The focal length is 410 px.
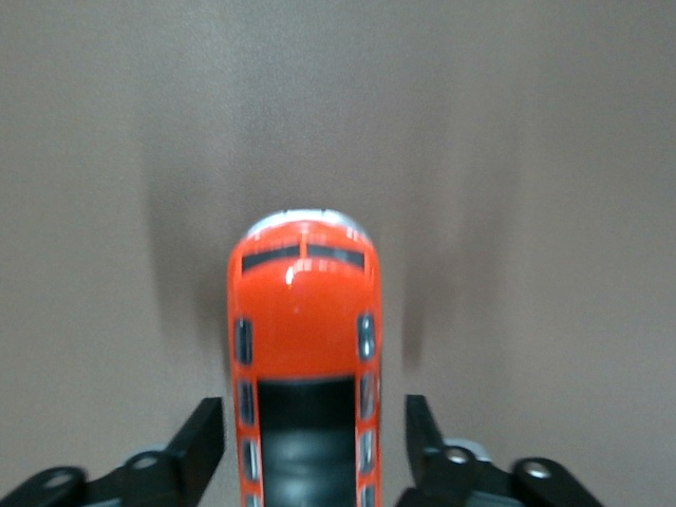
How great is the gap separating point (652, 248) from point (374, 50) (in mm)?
138

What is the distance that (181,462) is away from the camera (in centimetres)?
11.7

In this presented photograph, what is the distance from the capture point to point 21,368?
15.4 cm

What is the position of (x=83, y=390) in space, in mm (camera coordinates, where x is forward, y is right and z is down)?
(157, -100, 51)

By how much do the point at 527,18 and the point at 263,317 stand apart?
144 millimetres

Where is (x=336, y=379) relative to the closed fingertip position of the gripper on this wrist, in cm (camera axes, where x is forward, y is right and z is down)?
(-3.6, 0.9, -2.4)

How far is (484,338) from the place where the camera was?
0.167 m

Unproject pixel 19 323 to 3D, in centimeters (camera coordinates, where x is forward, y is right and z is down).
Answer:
(15.2, -12.1, 2.5)

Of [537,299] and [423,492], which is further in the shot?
[537,299]

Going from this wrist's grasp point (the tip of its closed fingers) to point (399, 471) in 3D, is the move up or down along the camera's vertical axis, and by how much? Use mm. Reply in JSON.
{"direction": "down", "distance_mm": 28}

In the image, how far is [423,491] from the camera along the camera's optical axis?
0.090 metres

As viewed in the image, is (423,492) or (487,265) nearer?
(423,492)

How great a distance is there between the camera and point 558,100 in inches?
6.12

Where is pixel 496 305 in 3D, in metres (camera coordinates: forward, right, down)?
(0.165, 0.063, 0.019)

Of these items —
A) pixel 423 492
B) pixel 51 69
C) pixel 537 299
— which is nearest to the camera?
pixel 423 492

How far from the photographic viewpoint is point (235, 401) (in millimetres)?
136

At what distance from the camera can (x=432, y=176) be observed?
0.156 meters

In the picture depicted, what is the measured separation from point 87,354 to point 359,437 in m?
0.108

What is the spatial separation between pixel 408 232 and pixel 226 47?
9.4cm

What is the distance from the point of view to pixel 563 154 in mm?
159

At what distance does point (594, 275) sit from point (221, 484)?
0.576 feet

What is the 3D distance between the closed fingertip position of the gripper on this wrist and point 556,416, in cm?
10.3

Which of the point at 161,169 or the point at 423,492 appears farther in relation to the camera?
the point at 161,169

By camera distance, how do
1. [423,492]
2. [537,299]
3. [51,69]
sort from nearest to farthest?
[423,492] < [51,69] < [537,299]

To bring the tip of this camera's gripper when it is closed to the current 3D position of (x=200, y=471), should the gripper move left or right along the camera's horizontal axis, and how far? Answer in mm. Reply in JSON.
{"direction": "left", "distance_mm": 35}

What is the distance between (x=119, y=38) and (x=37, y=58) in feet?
0.094

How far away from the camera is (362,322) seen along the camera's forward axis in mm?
131
